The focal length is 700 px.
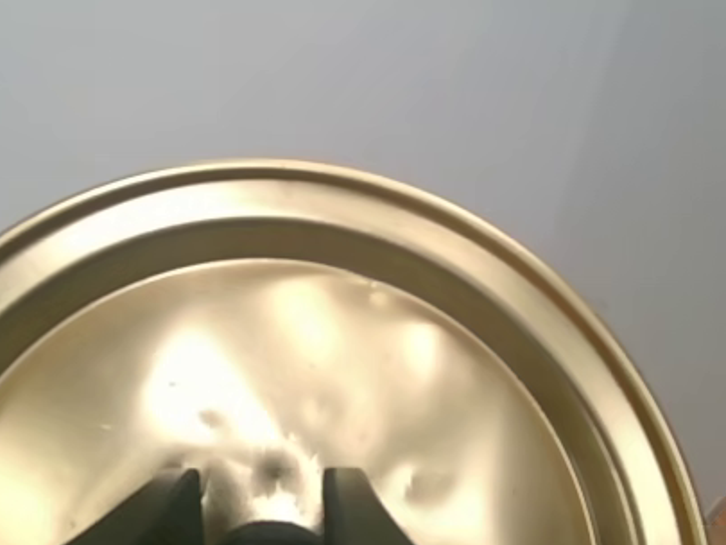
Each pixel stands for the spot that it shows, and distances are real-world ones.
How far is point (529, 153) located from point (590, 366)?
0.346 meters

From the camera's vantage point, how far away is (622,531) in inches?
5.38

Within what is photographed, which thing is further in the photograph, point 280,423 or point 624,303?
point 624,303

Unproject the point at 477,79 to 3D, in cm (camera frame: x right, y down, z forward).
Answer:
(6.9, -11.6, 43.3)

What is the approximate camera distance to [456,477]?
14.1 centimetres

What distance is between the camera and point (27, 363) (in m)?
0.139

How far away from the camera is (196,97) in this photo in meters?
0.350

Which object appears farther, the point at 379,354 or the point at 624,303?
the point at 624,303

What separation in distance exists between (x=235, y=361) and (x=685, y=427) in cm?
59.7

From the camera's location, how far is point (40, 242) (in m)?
0.139

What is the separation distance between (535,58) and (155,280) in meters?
0.368

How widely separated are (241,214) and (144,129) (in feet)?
0.722

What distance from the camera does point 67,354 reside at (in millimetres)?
139

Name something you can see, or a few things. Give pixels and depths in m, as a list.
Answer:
- round golden metal lid (468, 398): 0.146 m

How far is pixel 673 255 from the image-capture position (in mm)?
576

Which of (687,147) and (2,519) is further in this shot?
(687,147)

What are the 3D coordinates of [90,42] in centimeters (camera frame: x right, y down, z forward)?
(-12.5, -10.5, 32.0)

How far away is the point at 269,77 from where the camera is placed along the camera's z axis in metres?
0.367
